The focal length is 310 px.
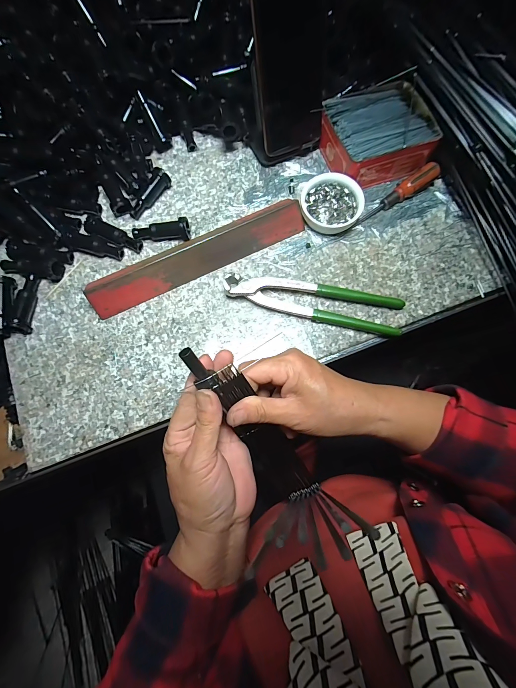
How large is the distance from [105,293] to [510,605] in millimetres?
402

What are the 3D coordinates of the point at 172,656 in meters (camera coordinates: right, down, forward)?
(-0.063, 0.230, 0.226)

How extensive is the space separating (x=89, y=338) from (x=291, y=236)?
26.4cm

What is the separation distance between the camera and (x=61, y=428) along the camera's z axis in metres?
0.31

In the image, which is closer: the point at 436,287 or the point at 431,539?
the point at 431,539

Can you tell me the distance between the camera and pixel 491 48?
0.33m

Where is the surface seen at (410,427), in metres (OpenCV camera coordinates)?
(0.124, 0.068, 0.249)

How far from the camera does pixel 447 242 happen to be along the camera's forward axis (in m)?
0.38

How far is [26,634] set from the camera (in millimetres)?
999

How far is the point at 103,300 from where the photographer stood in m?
0.34

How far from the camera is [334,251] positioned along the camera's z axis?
371 millimetres

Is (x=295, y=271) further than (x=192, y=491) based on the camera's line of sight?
Yes

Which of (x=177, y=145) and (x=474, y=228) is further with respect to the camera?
(x=177, y=145)

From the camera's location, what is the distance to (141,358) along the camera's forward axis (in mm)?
334

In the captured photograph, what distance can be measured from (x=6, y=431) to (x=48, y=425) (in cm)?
6.6

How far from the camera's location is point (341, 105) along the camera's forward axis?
37.2cm

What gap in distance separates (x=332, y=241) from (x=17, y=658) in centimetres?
155.6

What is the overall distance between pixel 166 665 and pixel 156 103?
0.57 meters

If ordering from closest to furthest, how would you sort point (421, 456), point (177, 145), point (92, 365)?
point (421, 456), point (92, 365), point (177, 145)

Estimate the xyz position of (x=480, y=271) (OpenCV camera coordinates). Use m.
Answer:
(0.266, -0.087, 0.365)

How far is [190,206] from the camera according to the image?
386mm

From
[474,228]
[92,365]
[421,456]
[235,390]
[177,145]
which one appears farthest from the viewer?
[177,145]

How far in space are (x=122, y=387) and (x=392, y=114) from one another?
458mm
